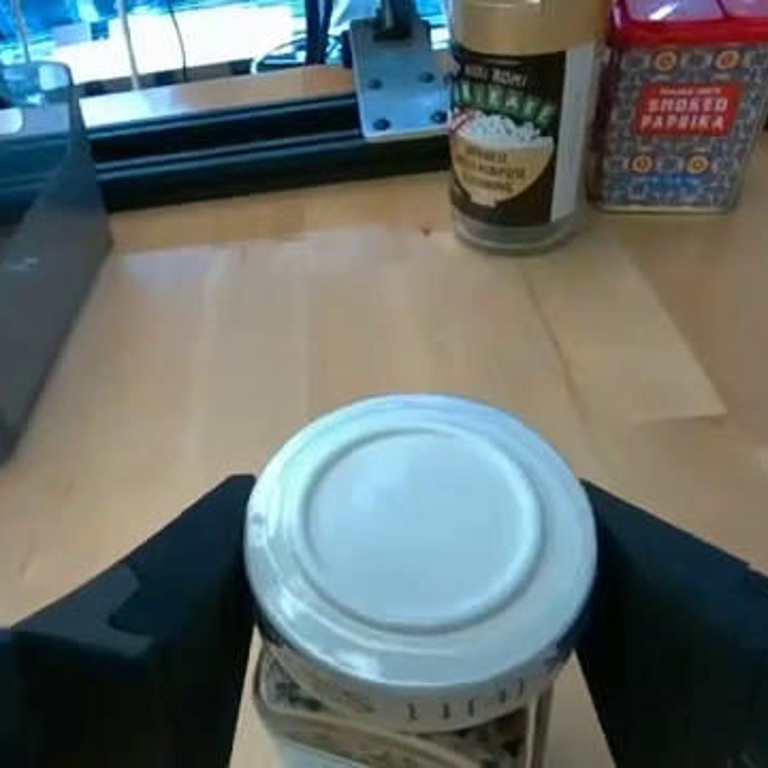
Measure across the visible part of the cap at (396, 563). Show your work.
True span ≈ 4.3 cm
Endpoints: (246, 563), (594, 563)
Span in pixels = 594 − 246 = 348 px
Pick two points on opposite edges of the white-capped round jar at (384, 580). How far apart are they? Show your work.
True span ≈ 4.2 cm
Endpoints: (248, 580), (594, 580)
Span in pixels = 594 − 248 = 346 px
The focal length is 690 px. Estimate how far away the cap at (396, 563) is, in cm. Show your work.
Distance = focal length × true span / span in pixels = 690 × 4.3 / 348 = 8.5 cm
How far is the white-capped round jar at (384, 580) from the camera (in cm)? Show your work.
Distance = focal length × true span / span in pixels = 690 × 4.2 / 346 = 8.4 cm
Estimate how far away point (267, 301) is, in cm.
30.1
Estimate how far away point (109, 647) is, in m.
0.06
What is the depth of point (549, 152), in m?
0.27
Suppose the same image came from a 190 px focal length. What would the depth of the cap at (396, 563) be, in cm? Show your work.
Distance = focal length × true span / span in pixels = 190 × 4.3 / 348 = 2.3 cm
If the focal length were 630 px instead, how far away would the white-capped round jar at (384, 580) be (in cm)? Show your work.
Distance = focal length × true span / span in pixels = 630 × 4.2 / 346 = 7.6 cm
